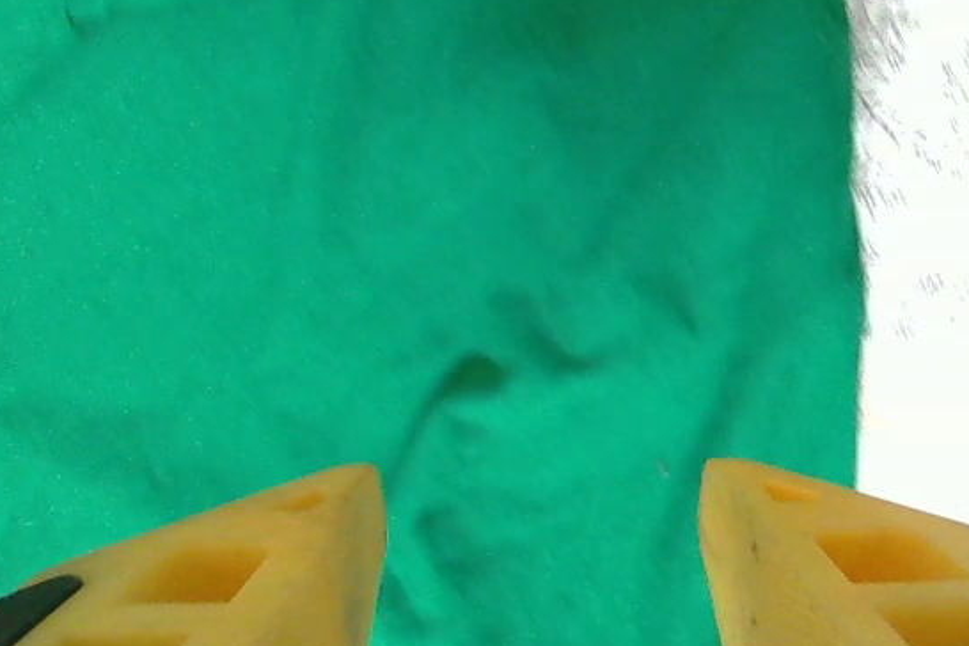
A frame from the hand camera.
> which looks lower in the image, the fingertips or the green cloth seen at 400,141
the fingertips
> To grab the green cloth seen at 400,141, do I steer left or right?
left
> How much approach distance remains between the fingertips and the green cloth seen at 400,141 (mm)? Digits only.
136
